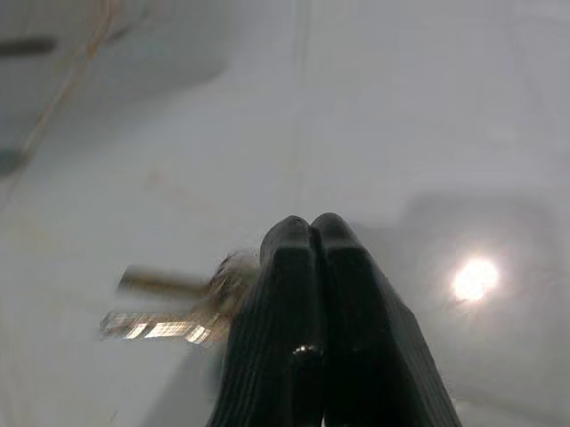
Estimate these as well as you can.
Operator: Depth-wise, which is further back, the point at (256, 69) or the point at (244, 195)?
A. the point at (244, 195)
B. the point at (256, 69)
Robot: B. the point at (256, 69)
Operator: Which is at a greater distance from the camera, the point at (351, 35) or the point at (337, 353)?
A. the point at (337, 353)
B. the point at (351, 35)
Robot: B. the point at (351, 35)
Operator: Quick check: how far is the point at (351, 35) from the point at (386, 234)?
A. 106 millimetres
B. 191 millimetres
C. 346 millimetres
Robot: A. 106 millimetres
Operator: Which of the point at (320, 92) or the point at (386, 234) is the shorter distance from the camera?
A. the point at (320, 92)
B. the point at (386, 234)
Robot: B. the point at (386, 234)
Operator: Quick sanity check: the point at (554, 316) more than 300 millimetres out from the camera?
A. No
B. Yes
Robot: A. No
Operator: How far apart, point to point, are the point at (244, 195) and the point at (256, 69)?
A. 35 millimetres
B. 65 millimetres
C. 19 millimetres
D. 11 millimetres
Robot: B. 65 millimetres
